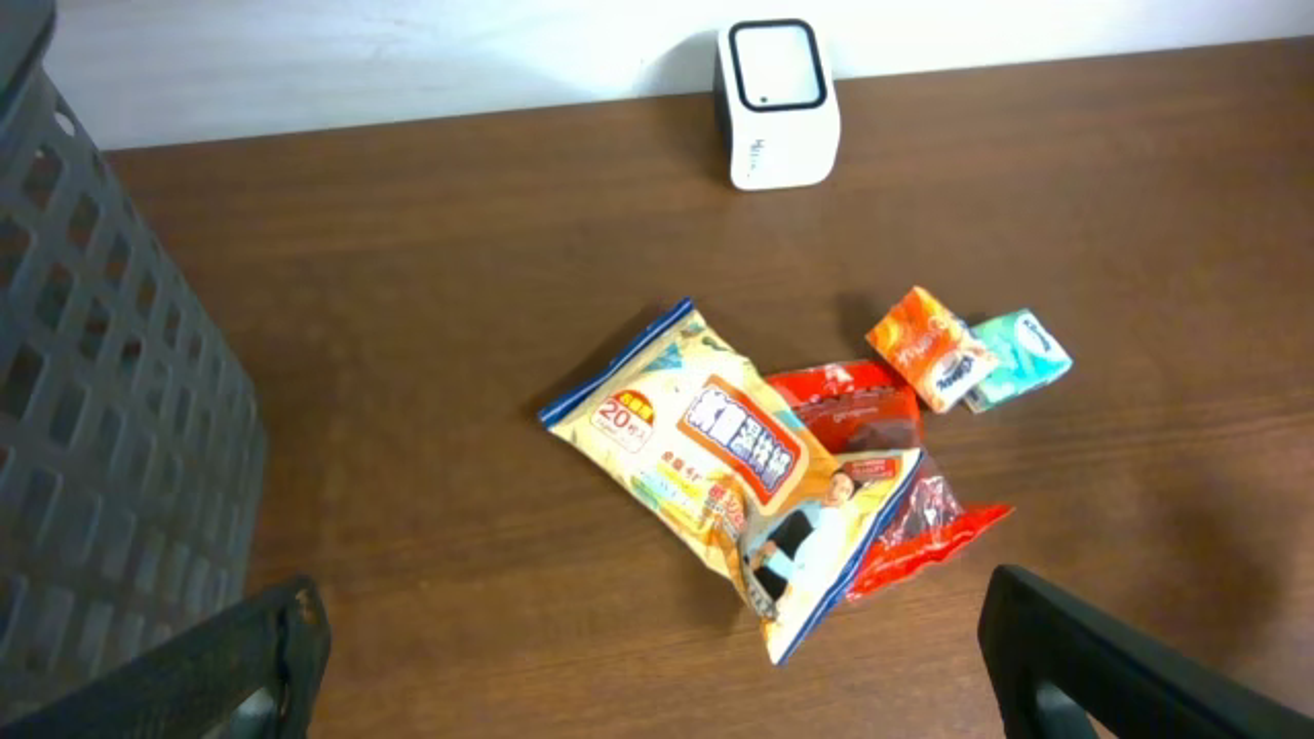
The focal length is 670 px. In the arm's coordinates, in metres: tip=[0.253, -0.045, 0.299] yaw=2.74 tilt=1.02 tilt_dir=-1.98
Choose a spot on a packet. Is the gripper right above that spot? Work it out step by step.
Packet: pixel (678, 419)
Going straight down, the gripper lands at: (639, 738)
Error right in the image ≈ 0.020 m
Error up in the image ≈ 0.171 m
Image right, in the arm's axes = (cos(yaw), sin(yaw)) = (cos(2.74), sin(2.74)) = (-0.920, 0.391)
Image up, in the arm's axes = (-sin(yaw), cos(yaw)) = (-0.391, -0.920)
Move = error right × image right + error up × image up = 0.020 × (-0.920, 0.391) + 0.171 × (-0.391, -0.920) = (-0.085, -0.150) m
Target = tip + move = (0.253, -0.045) + (-0.085, -0.150) = (0.168, -0.195) m
Distance to move = √((-0.085)² + (-0.150)²) = 0.172 m
Lined up (within 0.02 m)? 0.172 ≥ 0.02, so no
